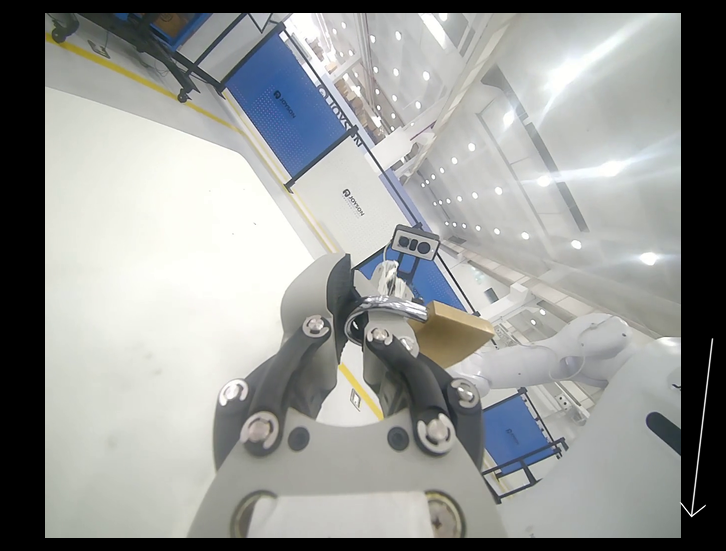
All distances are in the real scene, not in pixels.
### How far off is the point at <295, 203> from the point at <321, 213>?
Somewhere around 35.8 centimeters.

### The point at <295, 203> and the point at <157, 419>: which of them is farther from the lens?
The point at <295, 203> is the more distant one.

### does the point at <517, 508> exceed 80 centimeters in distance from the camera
no

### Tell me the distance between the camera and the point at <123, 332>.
20.7 centimeters from the camera.

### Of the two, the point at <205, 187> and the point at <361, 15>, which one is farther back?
The farther one is the point at <361, 15>.

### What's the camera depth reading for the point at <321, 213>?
320.9 centimeters, roughly.

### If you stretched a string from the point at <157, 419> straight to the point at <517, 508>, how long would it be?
Around 51.2 centimeters, point to point.

